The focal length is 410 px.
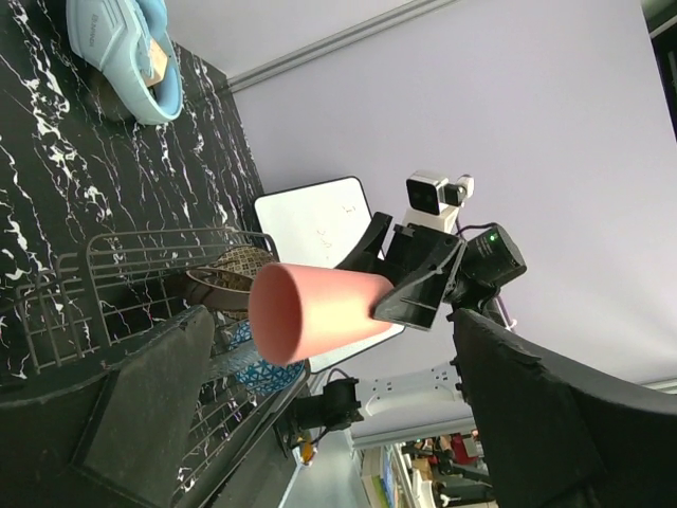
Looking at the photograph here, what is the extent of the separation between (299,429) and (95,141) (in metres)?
0.623

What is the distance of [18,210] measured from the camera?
0.398m

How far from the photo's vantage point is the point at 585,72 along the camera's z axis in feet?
3.024

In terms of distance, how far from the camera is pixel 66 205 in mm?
454

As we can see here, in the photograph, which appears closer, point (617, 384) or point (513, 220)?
point (617, 384)

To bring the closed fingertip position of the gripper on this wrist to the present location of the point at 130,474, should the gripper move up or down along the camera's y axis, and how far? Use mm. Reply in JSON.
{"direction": "down", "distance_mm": 28}

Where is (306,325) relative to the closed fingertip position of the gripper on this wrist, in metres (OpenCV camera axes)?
(-0.024, 0.033, 0.171)

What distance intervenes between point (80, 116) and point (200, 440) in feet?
1.465

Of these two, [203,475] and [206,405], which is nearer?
[203,475]

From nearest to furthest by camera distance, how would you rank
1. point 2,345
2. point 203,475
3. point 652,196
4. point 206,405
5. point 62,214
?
1. point 2,345
2. point 62,214
3. point 203,475
4. point 206,405
5. point 652,196

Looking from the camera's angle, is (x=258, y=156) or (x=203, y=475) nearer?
(x=203, y=475)

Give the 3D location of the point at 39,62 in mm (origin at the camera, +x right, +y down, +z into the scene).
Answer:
(-350, -227, 475)

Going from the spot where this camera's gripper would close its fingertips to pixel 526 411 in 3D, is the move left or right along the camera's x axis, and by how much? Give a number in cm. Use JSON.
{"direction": "right", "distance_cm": 4.4}

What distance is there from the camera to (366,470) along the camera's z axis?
3.753ft

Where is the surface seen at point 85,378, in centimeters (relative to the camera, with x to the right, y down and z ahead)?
(-4.8, 2.3, 7.7)

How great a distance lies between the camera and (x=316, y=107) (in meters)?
1.046

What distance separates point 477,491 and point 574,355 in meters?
0.961

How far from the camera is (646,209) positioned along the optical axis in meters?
0.928

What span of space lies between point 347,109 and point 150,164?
1.835 ft

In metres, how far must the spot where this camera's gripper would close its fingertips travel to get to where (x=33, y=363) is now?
0.361

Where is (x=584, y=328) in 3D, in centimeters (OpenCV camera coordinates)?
(59.7, 17.3, 99.9)

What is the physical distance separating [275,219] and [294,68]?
41.0cm

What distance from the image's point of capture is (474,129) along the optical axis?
98.4cm

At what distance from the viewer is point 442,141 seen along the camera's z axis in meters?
1.002

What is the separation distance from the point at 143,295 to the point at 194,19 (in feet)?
1.772

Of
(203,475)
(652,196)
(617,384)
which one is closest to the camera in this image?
(617,384)

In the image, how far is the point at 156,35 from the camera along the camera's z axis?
2.081 feet
